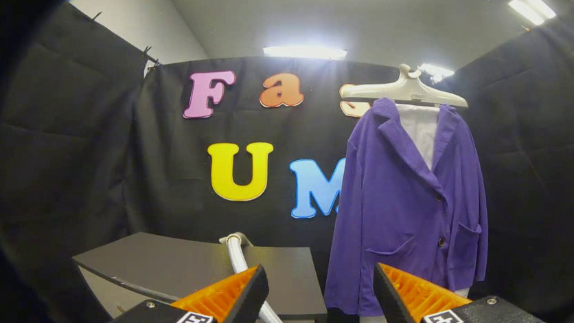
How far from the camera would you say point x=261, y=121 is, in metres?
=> 1.087 metres
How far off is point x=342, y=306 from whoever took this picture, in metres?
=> 0.424 metres
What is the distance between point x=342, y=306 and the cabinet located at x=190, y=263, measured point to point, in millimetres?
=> 373 millimetres
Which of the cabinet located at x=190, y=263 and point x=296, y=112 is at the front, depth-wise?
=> the cabinet located at x=190, y=263
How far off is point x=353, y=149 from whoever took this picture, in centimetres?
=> 51.2 centimetres
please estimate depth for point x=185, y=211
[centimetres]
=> 94.1 centimetres
